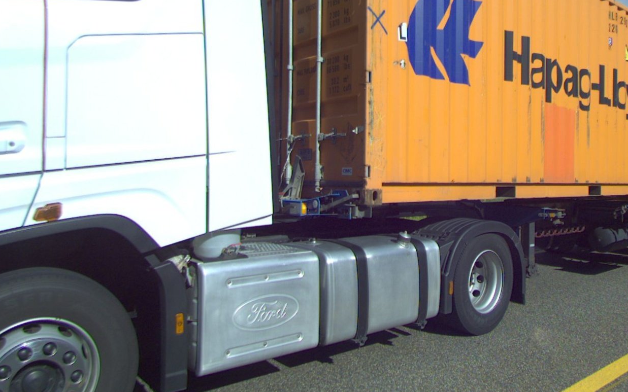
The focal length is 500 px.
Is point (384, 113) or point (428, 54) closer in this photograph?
point (384, 113)

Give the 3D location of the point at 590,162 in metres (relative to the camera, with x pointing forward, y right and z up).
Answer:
(6.07, 3.45, 0.40)

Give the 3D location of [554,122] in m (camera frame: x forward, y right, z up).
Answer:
(5.51, 2.72, 0.80)

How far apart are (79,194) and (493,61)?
3.90 metres

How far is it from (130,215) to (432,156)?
2539mm

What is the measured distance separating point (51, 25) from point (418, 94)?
2.72 meters

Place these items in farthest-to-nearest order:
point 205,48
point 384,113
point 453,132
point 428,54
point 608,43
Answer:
point 608,43 > point 453,132 > point 428,54 > point 384,113 > point 205,48

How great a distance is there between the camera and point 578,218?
8.04 m

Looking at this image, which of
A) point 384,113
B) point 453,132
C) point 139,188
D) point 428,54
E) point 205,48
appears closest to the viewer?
point 139,188

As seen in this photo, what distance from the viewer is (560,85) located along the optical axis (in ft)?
18.1

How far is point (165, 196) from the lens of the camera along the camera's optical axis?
2.90 meters

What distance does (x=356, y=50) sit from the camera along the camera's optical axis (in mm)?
4059

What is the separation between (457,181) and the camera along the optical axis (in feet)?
14.9

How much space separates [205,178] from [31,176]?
89 centimetres

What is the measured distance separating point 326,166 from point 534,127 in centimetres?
252

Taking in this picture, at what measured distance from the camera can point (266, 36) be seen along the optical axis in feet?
10.4

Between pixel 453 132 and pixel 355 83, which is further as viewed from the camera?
pixel 453 132

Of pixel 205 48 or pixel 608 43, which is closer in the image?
pixel 205 48

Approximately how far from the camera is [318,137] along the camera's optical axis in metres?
4.45

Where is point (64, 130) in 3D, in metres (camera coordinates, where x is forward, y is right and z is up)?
(2.56, -1.23, 0.32)

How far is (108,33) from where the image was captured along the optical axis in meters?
2.66

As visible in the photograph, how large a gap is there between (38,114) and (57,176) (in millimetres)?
303

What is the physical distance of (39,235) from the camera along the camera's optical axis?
2.50 meters
